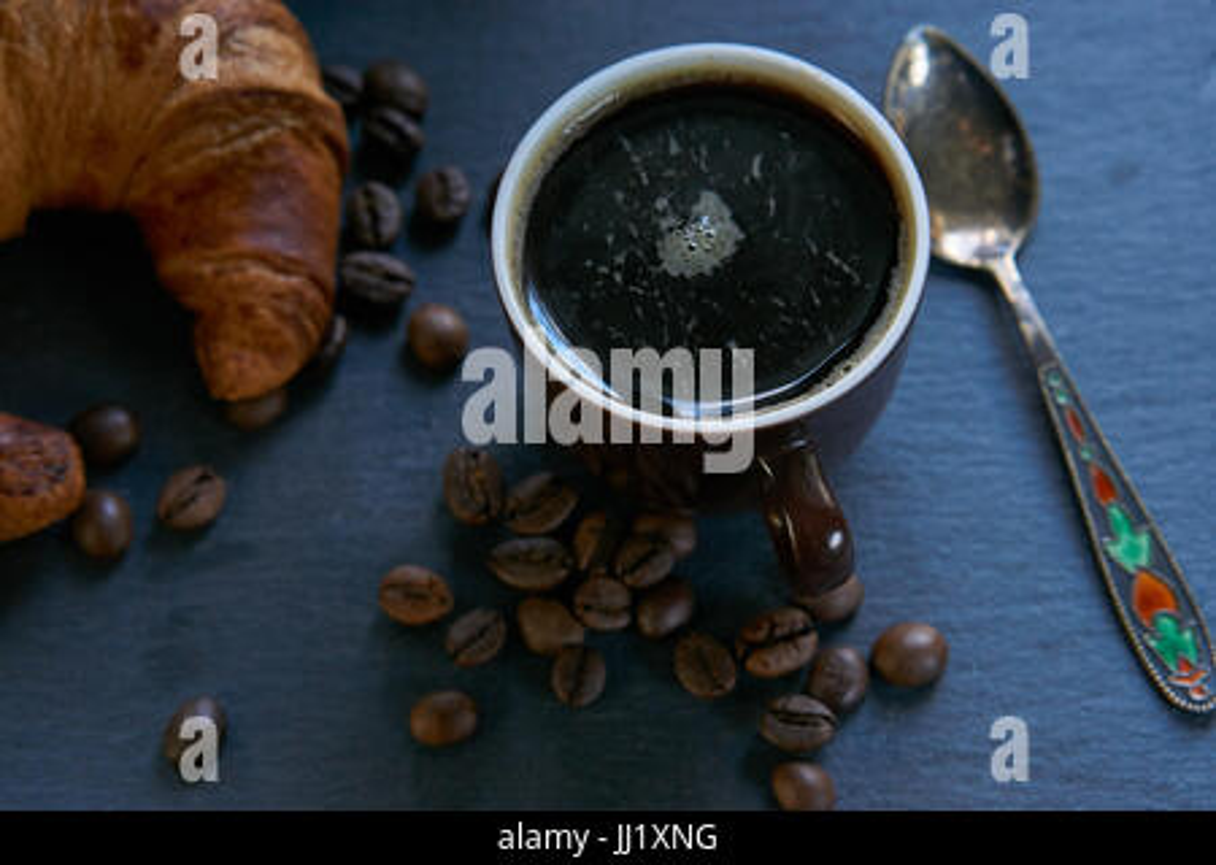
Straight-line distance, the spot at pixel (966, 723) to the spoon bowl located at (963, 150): 8.3 centimeters.
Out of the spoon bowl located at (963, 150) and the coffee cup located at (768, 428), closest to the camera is the coffee cup.
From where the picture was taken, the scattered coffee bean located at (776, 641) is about 31.1 centimeters away.
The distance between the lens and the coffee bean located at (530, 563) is 31.6 centimeters.
